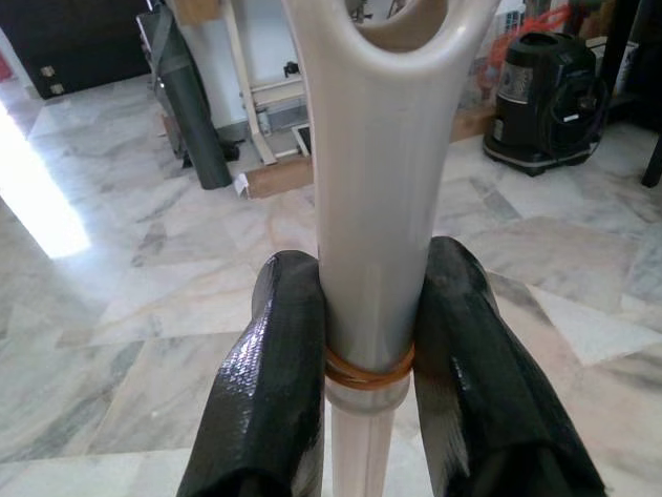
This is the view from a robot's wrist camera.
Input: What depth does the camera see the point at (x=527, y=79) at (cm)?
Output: Depth: 130.1 centimeters.
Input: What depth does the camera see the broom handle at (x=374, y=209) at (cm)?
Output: Depth: 6.7 centimeters.
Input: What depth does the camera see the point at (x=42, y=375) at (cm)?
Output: Depth: 103.1 centimeters.
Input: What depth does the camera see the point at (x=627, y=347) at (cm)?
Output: Depth: 88.1 centimeters.
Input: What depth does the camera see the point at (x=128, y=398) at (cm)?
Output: Depth: 94.7 centimeters.
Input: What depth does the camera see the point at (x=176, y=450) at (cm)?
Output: Depth: 84.4 centimeters.
